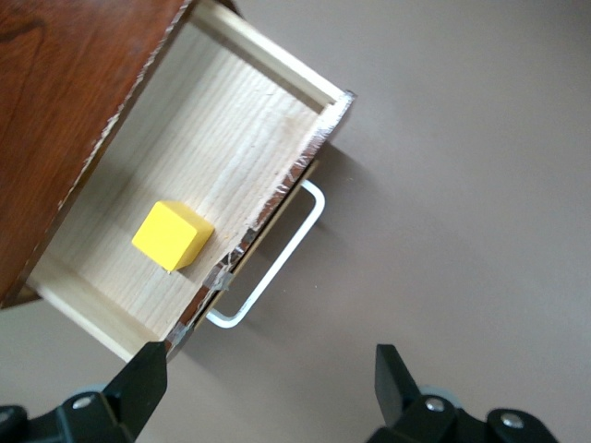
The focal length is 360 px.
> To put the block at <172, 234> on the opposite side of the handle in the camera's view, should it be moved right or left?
Right
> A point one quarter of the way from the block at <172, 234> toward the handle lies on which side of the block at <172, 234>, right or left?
Right
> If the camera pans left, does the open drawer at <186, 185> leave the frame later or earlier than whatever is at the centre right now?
Later
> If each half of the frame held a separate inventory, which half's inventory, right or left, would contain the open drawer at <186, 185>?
Left
